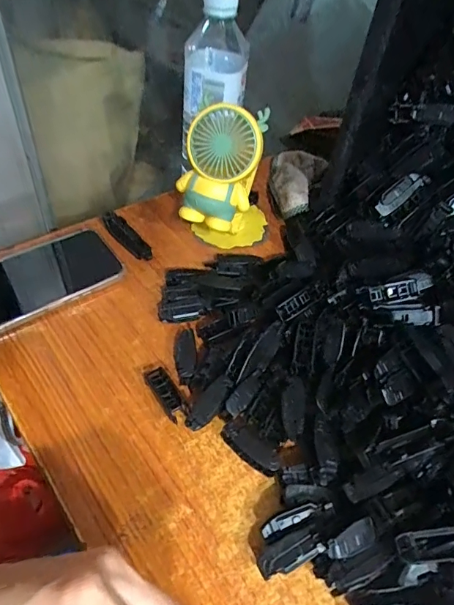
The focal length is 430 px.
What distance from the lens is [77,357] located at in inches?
14.31

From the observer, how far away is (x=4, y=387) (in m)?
0.34

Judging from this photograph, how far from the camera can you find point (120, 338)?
384 millimetres

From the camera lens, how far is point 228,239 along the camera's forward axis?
489 millimetres

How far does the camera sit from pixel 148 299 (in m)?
0.42

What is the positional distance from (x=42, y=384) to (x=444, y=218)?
0.37 meters

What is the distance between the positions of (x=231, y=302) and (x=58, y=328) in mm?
157

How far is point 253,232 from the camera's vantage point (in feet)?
1.63

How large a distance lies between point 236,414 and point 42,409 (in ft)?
0.49

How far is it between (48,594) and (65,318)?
0.834 ft

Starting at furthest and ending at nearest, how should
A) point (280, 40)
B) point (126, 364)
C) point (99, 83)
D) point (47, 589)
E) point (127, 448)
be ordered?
1. point (280, 40)
2. point (99, 83)
3. point (126, 364)
4. point (127, 448)
5. point (47, 589)

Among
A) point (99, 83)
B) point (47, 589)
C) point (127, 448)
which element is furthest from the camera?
point (99, 83)

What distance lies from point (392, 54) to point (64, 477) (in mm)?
420

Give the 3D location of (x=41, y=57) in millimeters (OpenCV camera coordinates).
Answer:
(-297, -392, 687)

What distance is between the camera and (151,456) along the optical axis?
1.039 feet

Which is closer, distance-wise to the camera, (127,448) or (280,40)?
(127,448)

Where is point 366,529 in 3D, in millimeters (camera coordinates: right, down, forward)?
(85, 138, 261)

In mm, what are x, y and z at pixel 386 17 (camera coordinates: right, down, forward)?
(124, -221, 333)

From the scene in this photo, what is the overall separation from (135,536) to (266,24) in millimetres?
1051

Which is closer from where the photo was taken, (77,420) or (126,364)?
(77,420)

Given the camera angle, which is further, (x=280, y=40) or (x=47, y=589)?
(x=280, y=40)

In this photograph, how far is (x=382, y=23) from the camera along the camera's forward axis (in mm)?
336

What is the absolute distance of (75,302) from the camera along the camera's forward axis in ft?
1.31
